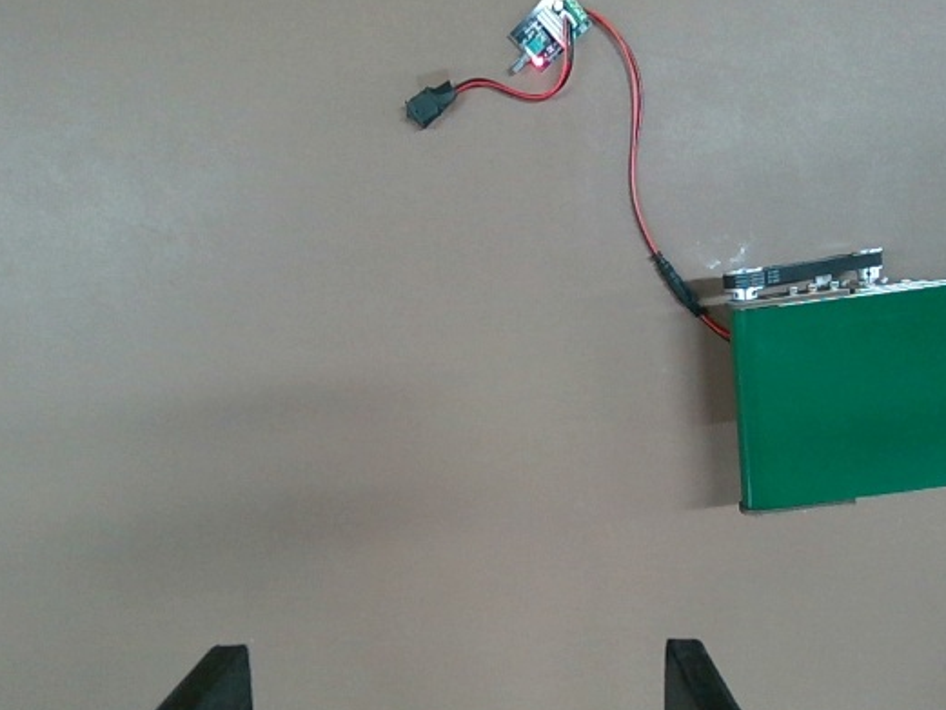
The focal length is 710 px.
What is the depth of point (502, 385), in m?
0.566
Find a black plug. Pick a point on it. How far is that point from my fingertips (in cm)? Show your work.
Where the fingertips would meet: pixel (462, 658), depth ≈ 16.4 cm
Black plug: pixel (431, 102), depth ≈ 50.9 cm
Ahead = object depth - fingertip depth = 50.9 - 16.4 = 34.5 cm
Right of the fingertips ≈ -4.5 cm
Down from the fingertips ≈ -27.3 cm
Straight-line distance = √(ahead² + right² + down²) = √(34.5² + (-4.5)² + (-27.3)²) = 44.2 cm
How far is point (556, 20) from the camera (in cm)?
50.0
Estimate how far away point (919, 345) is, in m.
0.488
